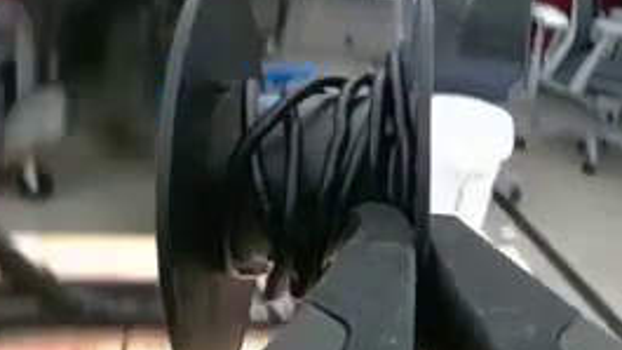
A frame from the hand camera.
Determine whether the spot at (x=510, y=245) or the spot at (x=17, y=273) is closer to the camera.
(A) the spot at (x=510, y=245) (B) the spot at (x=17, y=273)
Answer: B
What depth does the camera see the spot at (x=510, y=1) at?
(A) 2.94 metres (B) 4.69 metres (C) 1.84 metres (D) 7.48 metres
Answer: A
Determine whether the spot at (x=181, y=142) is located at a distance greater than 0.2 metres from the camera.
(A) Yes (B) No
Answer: B
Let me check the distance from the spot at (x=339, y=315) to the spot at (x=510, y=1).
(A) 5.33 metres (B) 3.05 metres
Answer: B
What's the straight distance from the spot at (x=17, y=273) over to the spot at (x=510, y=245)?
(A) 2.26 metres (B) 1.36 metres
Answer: A
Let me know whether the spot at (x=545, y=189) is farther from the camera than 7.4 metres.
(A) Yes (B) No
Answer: B
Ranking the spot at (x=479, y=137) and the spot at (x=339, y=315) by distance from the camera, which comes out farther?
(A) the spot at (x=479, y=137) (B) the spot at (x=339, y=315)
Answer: A
